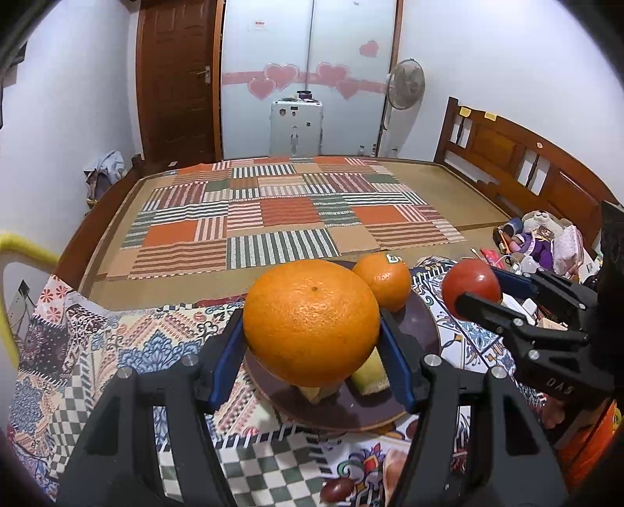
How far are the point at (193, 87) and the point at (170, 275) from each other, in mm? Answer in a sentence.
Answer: The point at (193, 87) and the point at (170, 275) are 2241 mm apart.
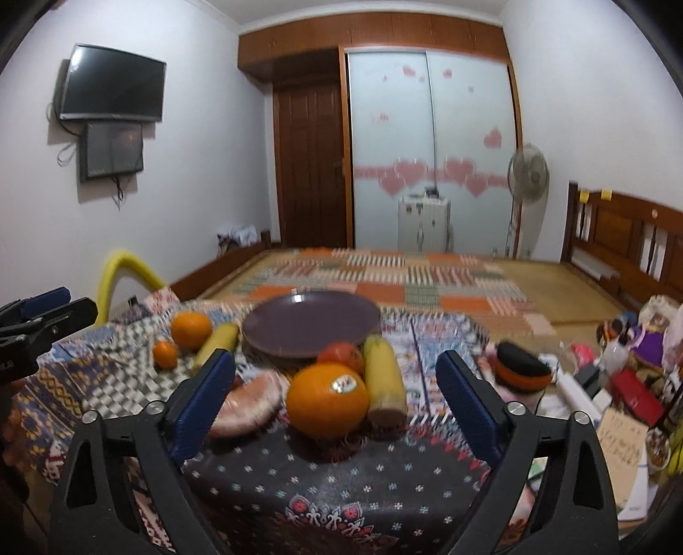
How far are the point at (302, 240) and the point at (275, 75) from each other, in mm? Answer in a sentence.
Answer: The point at (302, 240) and the point at (275, 75) are 1974 mm apart.
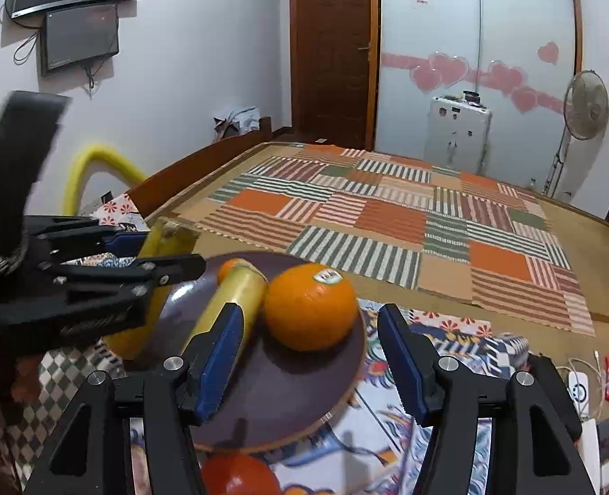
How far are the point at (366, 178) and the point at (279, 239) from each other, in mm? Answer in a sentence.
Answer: The point at (366, 178) and the point at (279, 239) are 450 mm apart.
